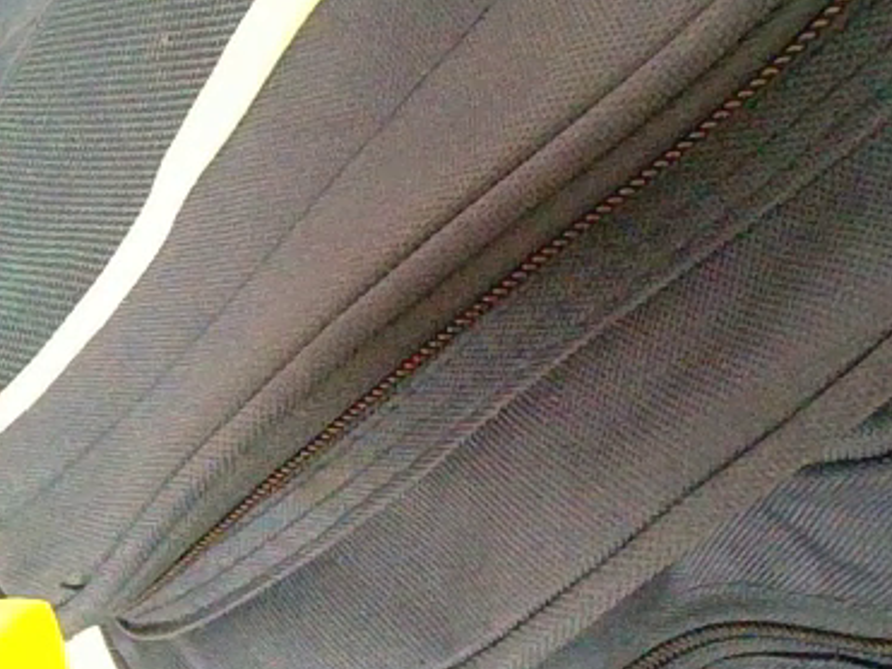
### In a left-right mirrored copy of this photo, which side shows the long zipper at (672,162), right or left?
left

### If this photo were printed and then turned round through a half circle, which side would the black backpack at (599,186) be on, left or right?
left

